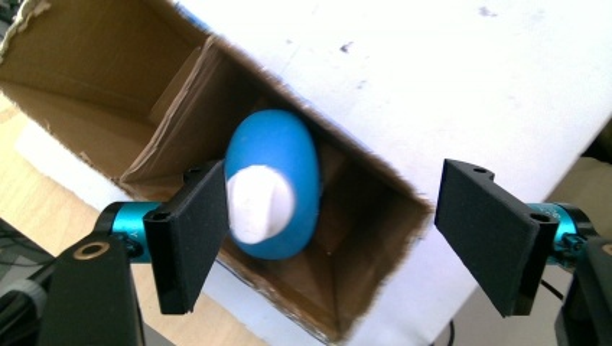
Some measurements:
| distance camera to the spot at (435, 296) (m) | 0.331 |
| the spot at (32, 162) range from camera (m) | 0.356 |
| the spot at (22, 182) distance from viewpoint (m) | 0.370 |
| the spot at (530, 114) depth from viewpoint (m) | 0.315 |
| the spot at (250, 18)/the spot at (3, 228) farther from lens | spot at (3, 228) |
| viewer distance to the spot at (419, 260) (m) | 0.330 |
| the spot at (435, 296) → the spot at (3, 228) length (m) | 1.306 |
